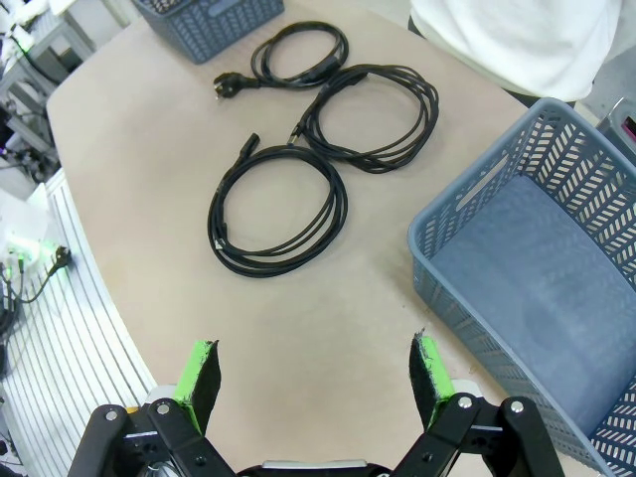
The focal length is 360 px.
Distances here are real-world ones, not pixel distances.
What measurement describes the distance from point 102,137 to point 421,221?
57.0 cm

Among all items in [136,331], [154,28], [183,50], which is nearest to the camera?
[136,331]

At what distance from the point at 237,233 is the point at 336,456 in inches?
10.88

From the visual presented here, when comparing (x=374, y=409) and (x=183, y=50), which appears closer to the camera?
(x=374, y=409)

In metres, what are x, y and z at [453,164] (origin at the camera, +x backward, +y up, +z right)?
(-0.404, 0.099, 0.163)

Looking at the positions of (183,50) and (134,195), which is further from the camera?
(183,50)

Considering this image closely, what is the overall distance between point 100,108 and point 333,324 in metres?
0.60

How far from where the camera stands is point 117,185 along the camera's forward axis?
493 millimetres

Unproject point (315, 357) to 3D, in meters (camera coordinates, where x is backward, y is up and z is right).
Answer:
(-0.360, -0.114, -0.003)

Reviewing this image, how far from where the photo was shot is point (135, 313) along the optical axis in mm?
414

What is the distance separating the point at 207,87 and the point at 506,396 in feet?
1.95

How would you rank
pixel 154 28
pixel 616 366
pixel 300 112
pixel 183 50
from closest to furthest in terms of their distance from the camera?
pixel 616 366 → pixel 300 112 → pixel 183 50 → pixel 154 28

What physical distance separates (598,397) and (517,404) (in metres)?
0.34

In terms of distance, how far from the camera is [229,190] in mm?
446

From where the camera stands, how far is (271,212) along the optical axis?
16.71 inches

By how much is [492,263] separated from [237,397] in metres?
0.31

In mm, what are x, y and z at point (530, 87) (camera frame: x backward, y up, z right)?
(-399, 218, 291)

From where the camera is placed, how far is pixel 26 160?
1.69 metres

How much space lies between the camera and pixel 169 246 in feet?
1.43

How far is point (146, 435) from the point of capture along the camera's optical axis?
0.08 m

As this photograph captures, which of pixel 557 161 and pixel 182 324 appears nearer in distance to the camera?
pixel 557 161

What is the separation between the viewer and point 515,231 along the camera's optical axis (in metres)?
0.36

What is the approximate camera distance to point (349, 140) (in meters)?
0.44
